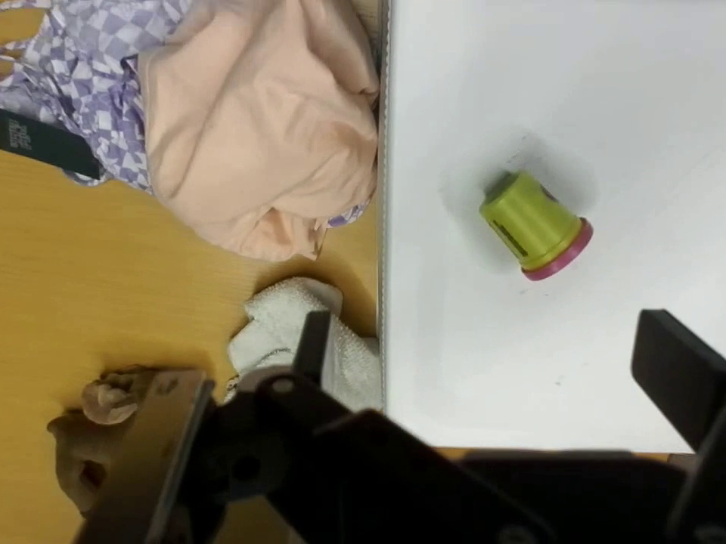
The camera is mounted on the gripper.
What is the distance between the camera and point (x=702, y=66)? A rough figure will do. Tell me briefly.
Looks like 31 cm.
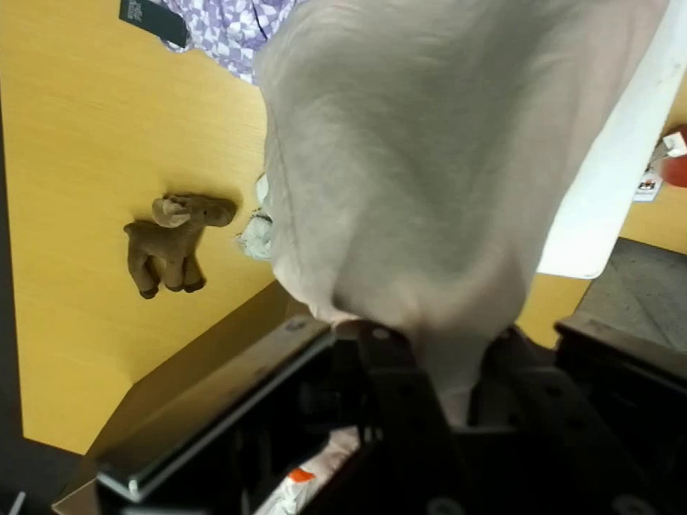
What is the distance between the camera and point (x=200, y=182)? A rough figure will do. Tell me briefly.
Looks like 77 cm.
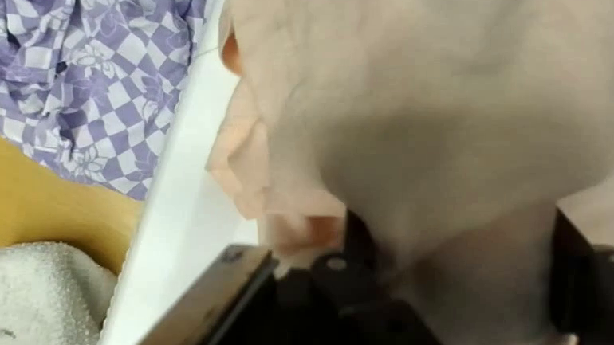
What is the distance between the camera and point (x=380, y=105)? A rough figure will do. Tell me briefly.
Looks like 15 cm.
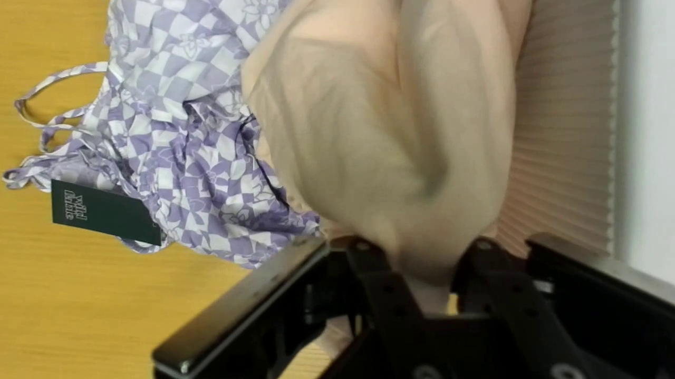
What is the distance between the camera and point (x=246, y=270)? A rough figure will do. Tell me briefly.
Looks like 32 cm.
